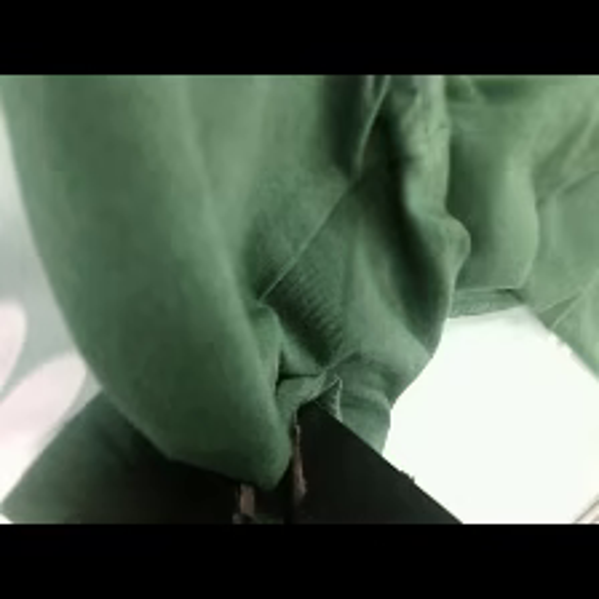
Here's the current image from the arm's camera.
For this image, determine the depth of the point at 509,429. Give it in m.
The camera is 0.299 meters from the point at 509,429.

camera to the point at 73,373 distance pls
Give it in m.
0.153 meters, roughly.

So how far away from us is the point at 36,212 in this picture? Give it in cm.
12.5 centimeters from the camera.

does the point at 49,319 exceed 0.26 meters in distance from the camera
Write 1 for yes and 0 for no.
0

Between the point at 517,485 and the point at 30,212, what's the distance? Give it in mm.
Around 279 millimeters.

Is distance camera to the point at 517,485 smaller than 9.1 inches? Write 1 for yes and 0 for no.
0

